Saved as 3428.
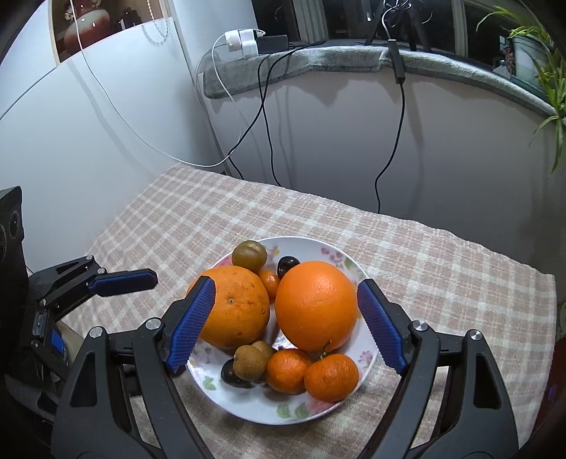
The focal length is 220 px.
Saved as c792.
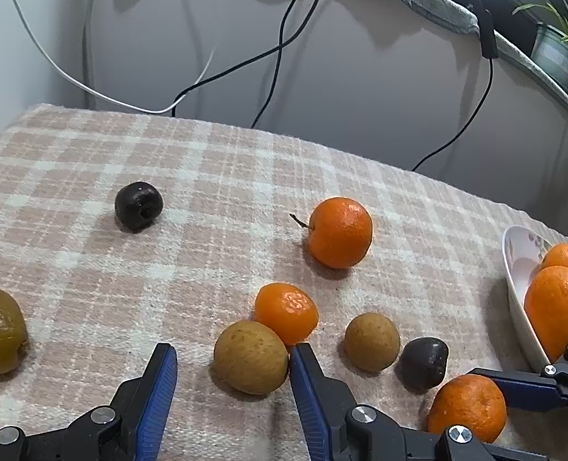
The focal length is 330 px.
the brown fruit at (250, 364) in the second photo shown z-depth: 4.2 inches
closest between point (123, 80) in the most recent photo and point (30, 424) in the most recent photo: point (30, 424) in the most recent photo
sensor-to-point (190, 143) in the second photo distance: 8.9 inches
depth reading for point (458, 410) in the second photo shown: 4.3 inches
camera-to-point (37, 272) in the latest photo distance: 4.8 inches
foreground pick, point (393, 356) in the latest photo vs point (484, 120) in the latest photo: point (393, 356) in the latest photo
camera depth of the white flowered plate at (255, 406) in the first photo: 4.9 inches
